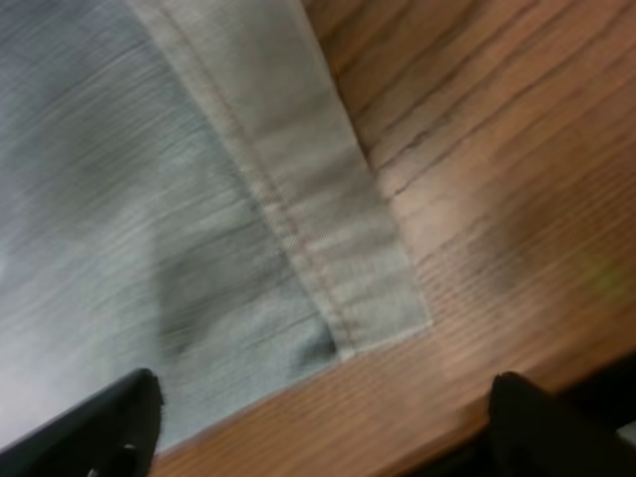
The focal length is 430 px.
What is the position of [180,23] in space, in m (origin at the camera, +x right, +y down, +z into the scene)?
(-0.035, -0.056, 0.110)

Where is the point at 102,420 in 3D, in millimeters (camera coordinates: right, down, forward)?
(-36, 30, 71)

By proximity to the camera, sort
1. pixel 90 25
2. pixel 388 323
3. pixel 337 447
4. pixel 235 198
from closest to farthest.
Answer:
pixel 90 25
pixel 235 198
pixel 388 323
pixel 337 447

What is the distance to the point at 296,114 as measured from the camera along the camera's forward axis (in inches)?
4.78

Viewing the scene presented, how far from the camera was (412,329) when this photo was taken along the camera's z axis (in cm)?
16.4

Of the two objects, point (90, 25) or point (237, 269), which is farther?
point (237, 269)

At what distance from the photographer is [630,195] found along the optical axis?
0.143 metres

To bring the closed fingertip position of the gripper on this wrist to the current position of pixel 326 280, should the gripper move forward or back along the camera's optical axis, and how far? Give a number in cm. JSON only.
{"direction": "forward", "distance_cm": 5.4}

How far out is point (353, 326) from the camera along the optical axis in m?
0.160

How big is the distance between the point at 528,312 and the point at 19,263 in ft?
0.593

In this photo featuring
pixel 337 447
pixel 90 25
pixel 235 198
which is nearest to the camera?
pixel 90 25

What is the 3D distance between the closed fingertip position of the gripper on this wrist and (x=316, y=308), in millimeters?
59

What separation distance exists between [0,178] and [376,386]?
151 mm

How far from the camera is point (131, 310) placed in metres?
0.150

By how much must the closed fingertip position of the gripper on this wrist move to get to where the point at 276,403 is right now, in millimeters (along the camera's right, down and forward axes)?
(-19, 34, 84)

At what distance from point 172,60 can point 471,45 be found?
0.267 feet

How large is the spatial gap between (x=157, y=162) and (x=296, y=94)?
0.149 ft

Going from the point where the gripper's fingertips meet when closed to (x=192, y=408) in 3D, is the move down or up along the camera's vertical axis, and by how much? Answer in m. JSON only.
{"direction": "down", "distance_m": 0.032}

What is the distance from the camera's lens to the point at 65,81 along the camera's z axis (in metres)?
0.115

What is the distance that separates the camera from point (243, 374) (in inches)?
6.42

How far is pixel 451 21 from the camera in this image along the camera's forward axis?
0.114 meters

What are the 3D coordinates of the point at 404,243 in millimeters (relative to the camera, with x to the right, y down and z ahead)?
(29, 2, 146)

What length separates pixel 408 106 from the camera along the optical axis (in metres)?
0.125

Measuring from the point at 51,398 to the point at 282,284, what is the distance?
10.4 cm

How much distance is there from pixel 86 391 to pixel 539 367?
184mm

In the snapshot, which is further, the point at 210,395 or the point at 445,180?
the point at 210,395
